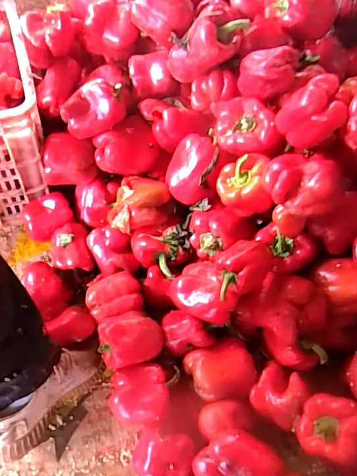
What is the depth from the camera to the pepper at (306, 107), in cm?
57.2
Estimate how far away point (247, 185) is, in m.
0.612
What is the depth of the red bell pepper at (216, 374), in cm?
64.8
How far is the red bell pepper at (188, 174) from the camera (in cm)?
71.2
